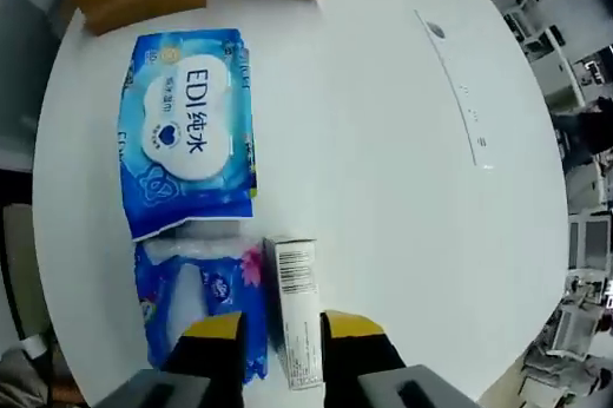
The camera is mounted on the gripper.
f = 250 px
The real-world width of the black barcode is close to 2 cm.
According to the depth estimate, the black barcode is 15 cm from the camera.
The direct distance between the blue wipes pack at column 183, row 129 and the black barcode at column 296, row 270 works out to 13 cm.
